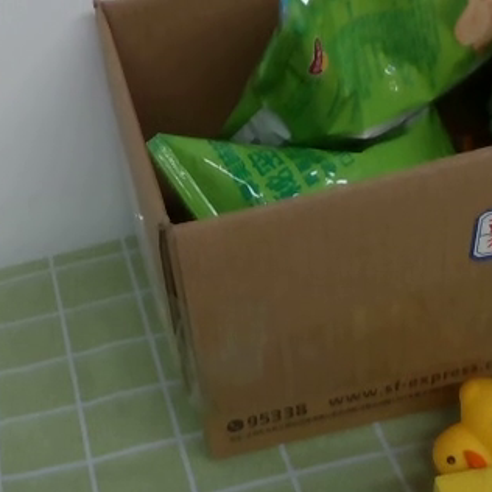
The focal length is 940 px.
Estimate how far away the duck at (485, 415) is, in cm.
45.4
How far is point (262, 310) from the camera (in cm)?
42.2
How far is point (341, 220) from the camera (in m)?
0.394
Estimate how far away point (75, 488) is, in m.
0.516
